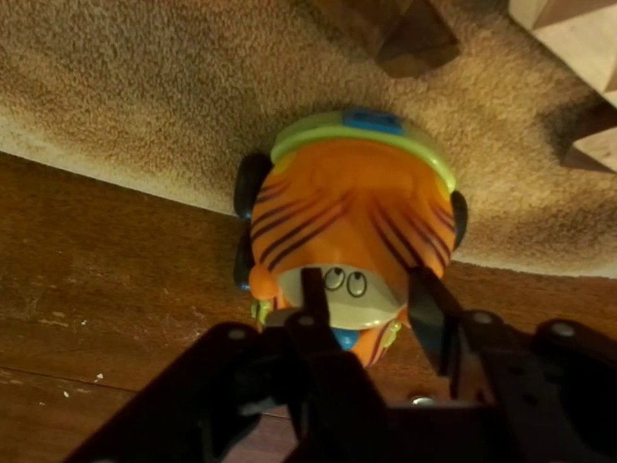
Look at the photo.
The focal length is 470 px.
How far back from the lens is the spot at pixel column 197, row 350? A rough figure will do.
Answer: I'd estimate 11 centimeters.
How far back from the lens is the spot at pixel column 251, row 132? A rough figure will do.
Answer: I'd estimate 20 centimeters.
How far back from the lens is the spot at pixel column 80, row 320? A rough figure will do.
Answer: I'd estimate 29 centimeters.
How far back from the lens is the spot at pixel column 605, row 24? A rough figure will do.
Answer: I'd estimate 15 centimeters.
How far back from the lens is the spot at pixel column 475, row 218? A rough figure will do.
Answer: I'd estimate 22 centimeters.
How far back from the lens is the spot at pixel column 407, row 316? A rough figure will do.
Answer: I'd estimate 17 centimeters.
